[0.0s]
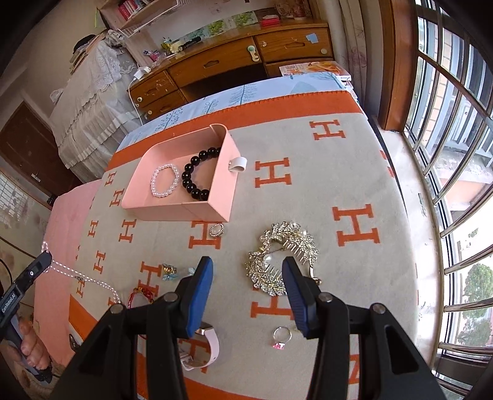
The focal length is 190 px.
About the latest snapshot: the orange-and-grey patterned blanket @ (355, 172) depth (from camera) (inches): 7.8
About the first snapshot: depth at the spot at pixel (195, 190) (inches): 9.8
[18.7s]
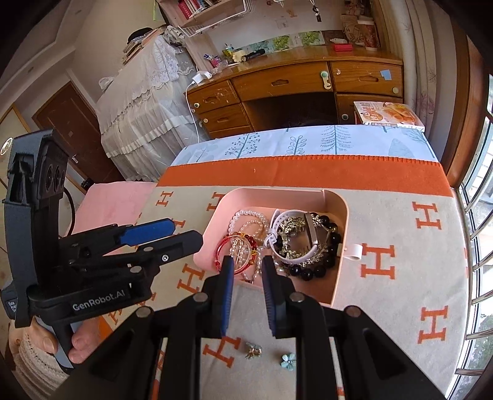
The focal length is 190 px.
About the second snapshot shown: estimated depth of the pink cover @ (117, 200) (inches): 35.3
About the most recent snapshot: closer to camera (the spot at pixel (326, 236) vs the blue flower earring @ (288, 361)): blue flower earring @ (288, 361)
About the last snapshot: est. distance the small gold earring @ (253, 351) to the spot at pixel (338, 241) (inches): 6.5
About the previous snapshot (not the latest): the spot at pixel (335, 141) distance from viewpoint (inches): 8.9
